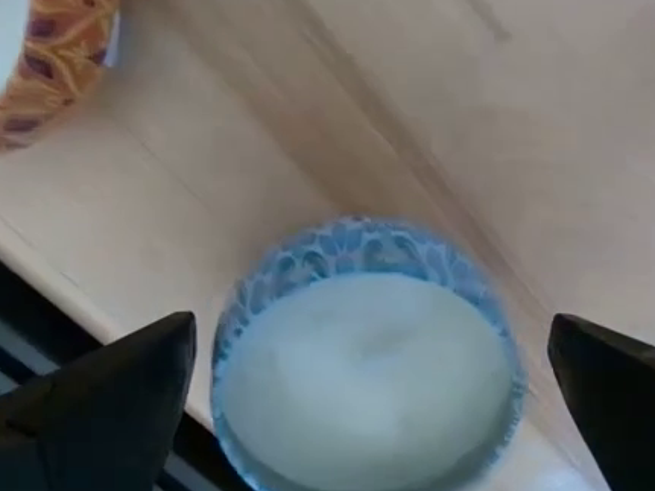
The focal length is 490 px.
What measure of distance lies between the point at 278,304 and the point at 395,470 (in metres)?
0.05

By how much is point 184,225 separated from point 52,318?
0.150 feet

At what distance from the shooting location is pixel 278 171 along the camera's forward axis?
0.372 feet

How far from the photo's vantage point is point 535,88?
107mm

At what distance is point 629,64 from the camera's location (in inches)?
4.12

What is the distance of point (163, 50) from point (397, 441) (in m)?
0.10

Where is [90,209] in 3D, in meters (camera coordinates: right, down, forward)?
(-0.056, -0.009, 0.117)

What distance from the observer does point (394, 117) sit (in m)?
0.11

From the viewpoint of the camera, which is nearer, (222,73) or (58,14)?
(58,14)

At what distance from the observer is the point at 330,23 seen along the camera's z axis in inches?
4.03

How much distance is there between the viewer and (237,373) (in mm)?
94

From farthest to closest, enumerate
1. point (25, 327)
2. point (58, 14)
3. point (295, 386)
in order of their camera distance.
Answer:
point (25, 327) > point (295, 386) > point (58, 14)

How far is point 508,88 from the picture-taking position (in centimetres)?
10.7

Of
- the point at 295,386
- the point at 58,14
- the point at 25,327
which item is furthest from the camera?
the point at 25,327

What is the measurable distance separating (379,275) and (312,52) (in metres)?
0.05

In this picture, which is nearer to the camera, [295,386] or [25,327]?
[295,386]

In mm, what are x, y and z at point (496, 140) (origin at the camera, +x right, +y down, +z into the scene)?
(38, -23, 111)

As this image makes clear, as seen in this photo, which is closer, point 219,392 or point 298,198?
point 219,392

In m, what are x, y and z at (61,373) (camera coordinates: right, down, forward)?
(-0.041, 0.020, 0.076)

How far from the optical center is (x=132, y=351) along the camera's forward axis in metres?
0.08

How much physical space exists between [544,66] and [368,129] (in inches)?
1.56

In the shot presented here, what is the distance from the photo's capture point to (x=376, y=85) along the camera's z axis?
0.11 m

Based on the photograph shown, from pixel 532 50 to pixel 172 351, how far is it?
3.75 inches
